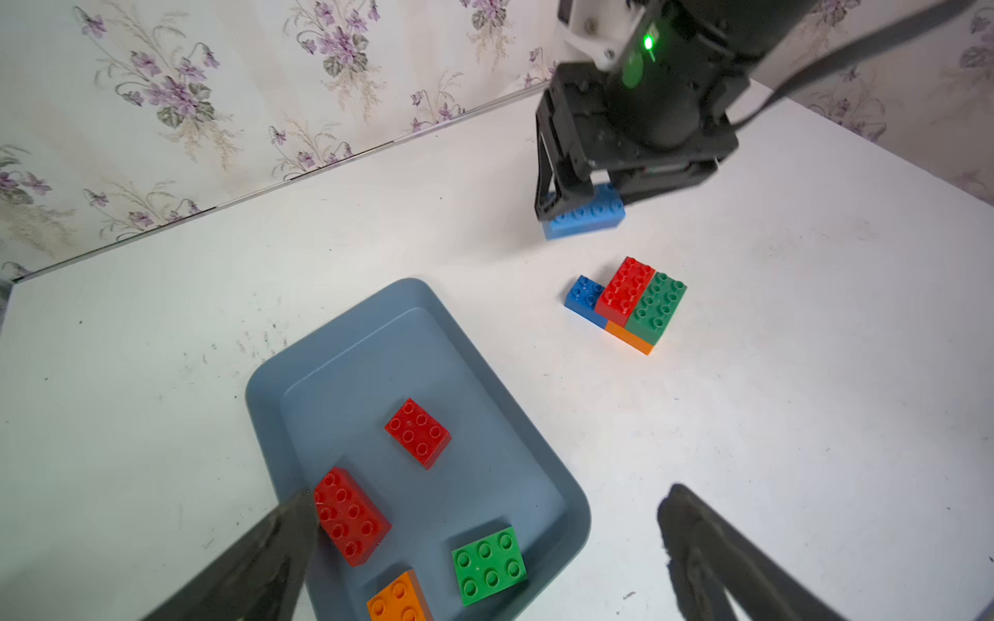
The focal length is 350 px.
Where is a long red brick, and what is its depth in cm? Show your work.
Position in the image: (350, 516)
Endpoints: (319, 482), (374, 549)
Apparent span = √((374 − 319)² + (549 − 482)²) = 87 px
Physical span ≈ 6.7 cm
Distance from the camera = focal length × physical span ÷ apparent span = 350 × 6.7 ÷ 87 = 27.0 cm
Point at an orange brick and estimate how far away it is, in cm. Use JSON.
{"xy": [400, 596], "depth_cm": 24.2}
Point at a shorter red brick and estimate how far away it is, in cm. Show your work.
Position in the image: (418, 432)
Endpoints: (396, 413), (441, 453)
Apparent span = √((441 − 396)² + (453 − 413)²) = 60 px
Physical span ≈ 5.1 cm
Distance from the camera = focal length × physical span ÷ apparent span = 350 × 5.1 ÷ 60 = 29.7 cm
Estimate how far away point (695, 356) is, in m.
0.342
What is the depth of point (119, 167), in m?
0.450
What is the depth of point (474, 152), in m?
0.531
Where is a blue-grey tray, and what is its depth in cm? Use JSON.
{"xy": [377, 365], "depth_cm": 35.6}
